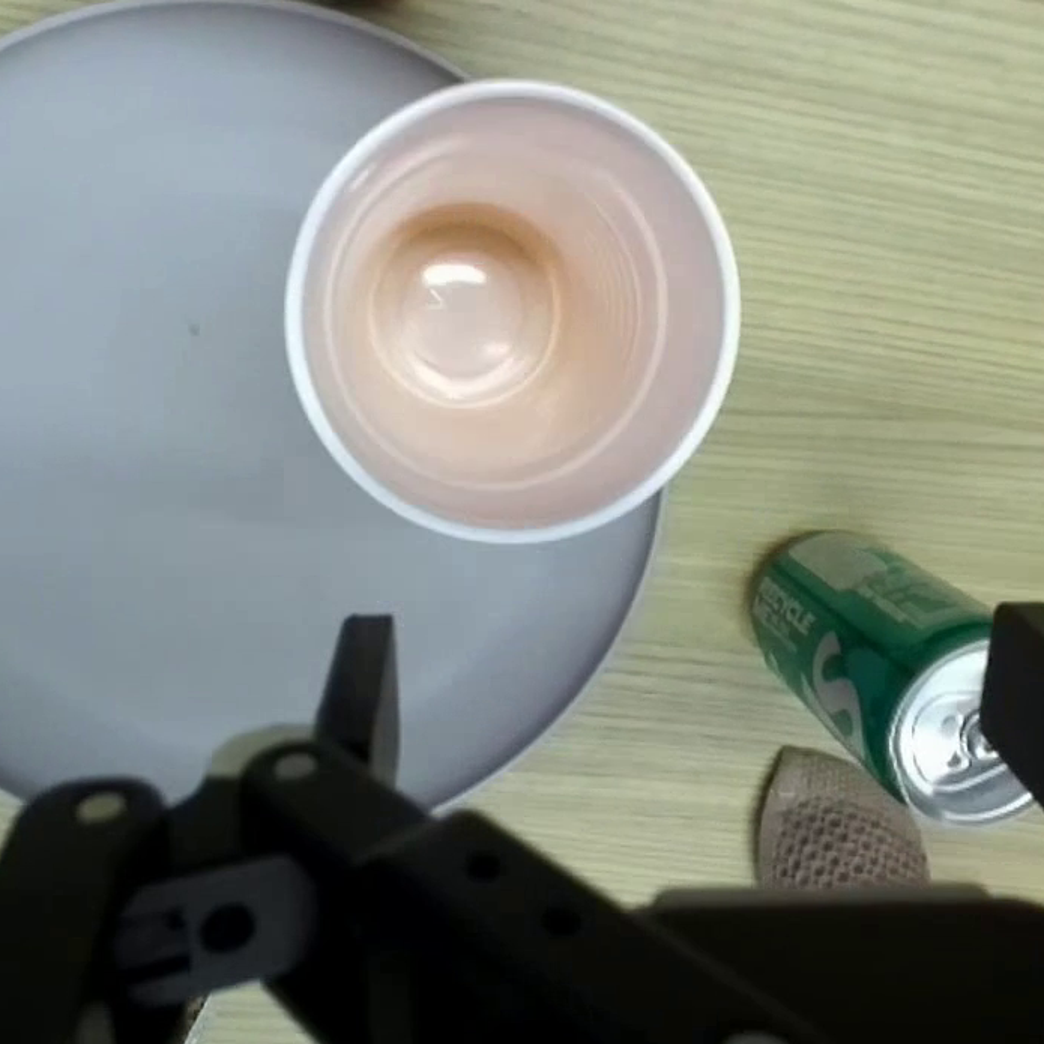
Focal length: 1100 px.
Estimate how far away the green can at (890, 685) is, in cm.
29.8
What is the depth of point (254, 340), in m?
0.33
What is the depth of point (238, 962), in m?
0.10
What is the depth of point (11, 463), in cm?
33.4
